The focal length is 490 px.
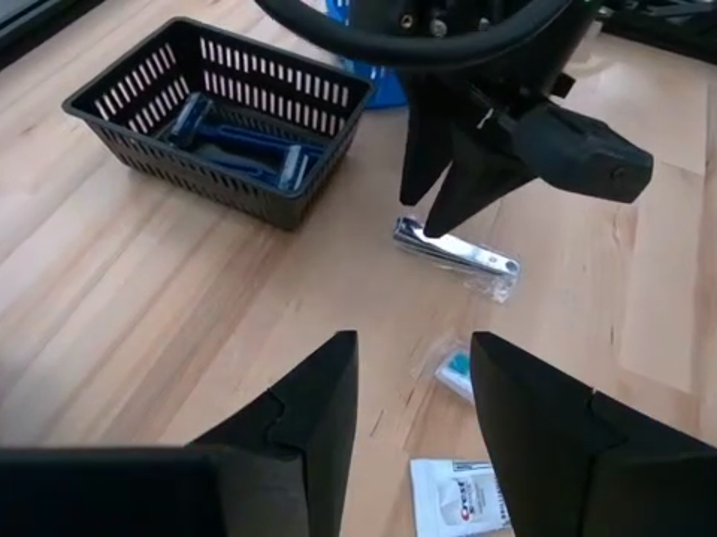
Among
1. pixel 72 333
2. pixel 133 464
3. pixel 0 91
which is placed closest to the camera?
pixel 133 464

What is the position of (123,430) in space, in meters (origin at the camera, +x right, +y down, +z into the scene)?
(-0.113, 0.078, 0.234)

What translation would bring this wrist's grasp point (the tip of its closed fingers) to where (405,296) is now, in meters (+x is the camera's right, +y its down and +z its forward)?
(0.014, -0.004, 0.175)

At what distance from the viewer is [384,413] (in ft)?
0.803

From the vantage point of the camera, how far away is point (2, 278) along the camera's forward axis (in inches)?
10.84

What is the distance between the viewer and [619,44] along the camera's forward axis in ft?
1.477

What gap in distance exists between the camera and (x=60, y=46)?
0.395 meters

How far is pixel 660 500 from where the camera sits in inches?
1.76

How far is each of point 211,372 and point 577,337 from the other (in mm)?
205

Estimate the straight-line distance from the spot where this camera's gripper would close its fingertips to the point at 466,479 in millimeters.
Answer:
141

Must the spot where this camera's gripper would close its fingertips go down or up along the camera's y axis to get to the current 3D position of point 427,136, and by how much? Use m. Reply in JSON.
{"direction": "up", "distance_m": 0.094}

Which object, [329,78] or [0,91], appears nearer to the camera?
[329,78]

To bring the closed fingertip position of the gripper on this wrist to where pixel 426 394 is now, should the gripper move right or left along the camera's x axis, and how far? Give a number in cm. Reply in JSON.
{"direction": "right", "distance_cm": 2.2}

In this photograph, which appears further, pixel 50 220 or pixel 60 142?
pixel 60 142

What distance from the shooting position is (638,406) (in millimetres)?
254

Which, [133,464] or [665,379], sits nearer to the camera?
[133,464]

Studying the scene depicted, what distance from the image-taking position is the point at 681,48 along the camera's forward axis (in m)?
0.443

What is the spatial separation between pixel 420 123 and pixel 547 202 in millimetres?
123

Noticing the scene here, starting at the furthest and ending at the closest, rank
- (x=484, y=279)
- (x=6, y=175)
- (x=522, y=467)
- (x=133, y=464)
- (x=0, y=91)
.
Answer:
(x=0, y=91) > (x=6, y=175) > (x=484, y=279) > (x=522, y=467) > (x=133, y=464)

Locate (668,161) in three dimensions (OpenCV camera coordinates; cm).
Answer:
(23.9, -8.2, 36.3)

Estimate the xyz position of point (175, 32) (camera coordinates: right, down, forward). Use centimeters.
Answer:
(-12.4, -16.1, 33.2)

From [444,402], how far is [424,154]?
139mm

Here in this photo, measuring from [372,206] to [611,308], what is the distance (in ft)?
0.531

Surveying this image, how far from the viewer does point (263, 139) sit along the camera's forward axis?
1.098 feet

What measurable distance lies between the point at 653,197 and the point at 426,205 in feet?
0.551

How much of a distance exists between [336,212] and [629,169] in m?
0.180

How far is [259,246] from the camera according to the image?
0.297 meters
